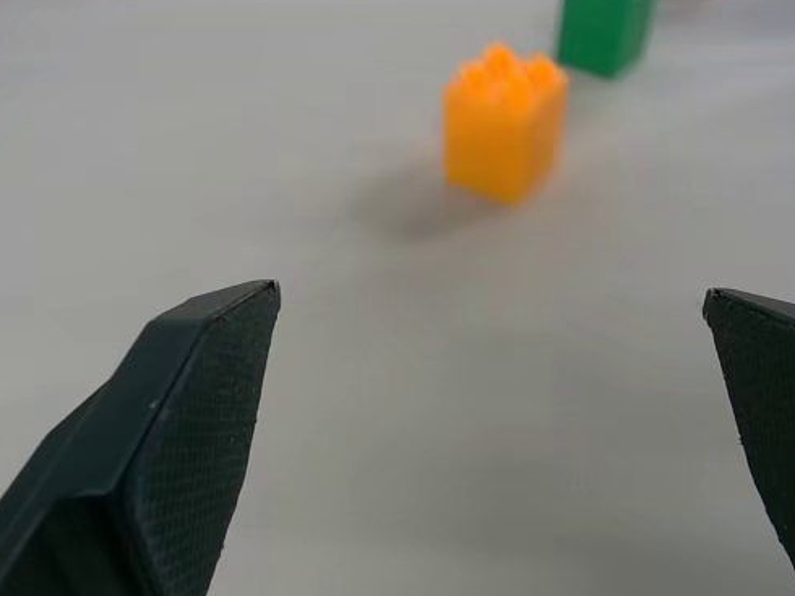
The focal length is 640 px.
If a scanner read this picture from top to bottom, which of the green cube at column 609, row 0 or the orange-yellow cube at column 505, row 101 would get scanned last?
the orange-yellow cube

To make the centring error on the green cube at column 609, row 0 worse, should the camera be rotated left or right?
left

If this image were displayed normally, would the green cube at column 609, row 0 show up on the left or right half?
right

